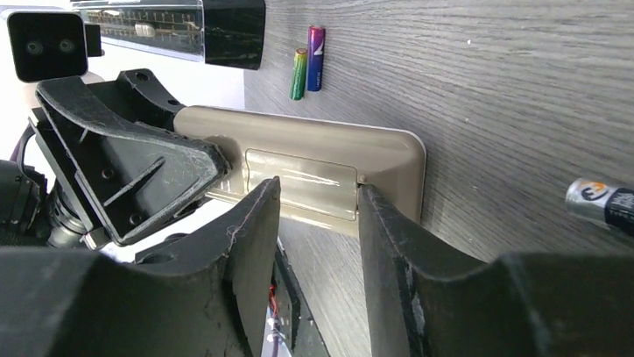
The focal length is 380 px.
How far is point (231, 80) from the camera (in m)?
0.68
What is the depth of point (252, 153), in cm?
17.6
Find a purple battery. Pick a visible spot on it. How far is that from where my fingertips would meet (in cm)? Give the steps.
Where the fingertips would meet: pixel (316, 190), depth ≈ 14.9 cm
Purple battery: pixel (315, 43), depth ≈ 25.1 cm
Forward = object depth − fingertip depth = 25.1 − 14.9 = 10.2 cm
Right of the fingertips ≈ -0.3 cm
Down from the fingertips ≈ -8.6 cm
Straight-line distance = √(forward² + right² + down²) = √(10.2² + (-0.3)² + (-8.6)²) = 13.3 cm
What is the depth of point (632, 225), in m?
0.07
